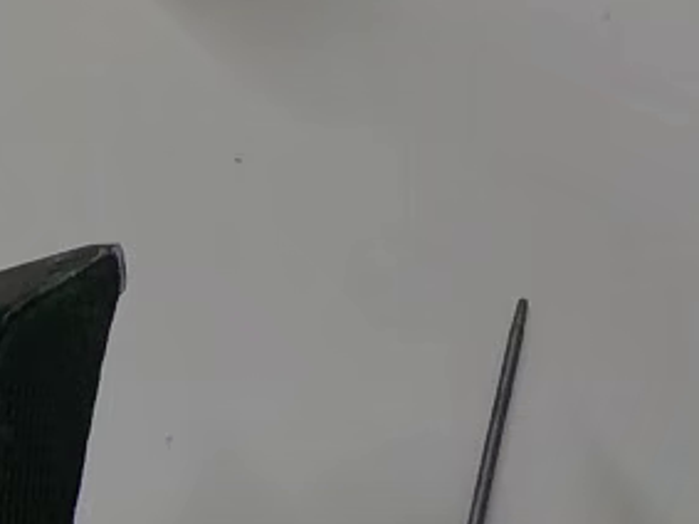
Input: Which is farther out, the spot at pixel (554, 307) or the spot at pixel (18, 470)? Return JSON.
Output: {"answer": "spot at pixel (554, 307)"}
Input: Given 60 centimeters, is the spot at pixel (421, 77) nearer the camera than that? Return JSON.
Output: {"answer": true}
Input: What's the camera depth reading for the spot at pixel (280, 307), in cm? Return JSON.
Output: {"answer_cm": 22.9}
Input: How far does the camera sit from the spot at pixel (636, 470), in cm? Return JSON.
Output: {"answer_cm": 22.2}
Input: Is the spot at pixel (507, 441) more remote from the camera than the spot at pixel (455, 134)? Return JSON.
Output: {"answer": false}
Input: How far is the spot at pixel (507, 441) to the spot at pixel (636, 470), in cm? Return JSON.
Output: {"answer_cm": 3.0}
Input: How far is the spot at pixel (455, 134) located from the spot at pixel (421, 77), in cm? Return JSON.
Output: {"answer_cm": 2.0}
